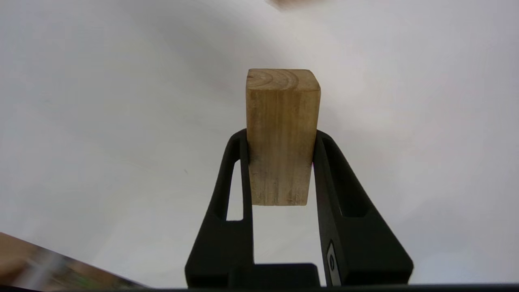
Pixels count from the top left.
**Question:** What would a ruler say the chunky light-wood block at (284, 89) is, lengthwise? [inches] Digits only.
**Answer:** 2.6

**Question:** Planning a pinch grasp: is the chunky light-wood block at (284, 89) narrower than the 3 in finger gap? Answer yes or no.
**Answer:** Yes

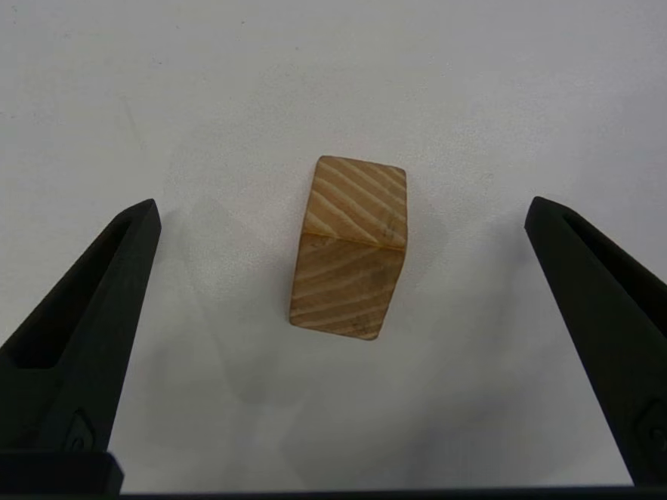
**Question:** What would a ruler say the chunky wood block at (356, 217) is, lengthwise? [inches] Digits only.
**Answer:** 1.8

**Question:** Planning a pinch grasp: is the chunky wood block at (356, 217) narrower than the 1.9 in finger gap? Answer yes or no.
**Answer:** Yes

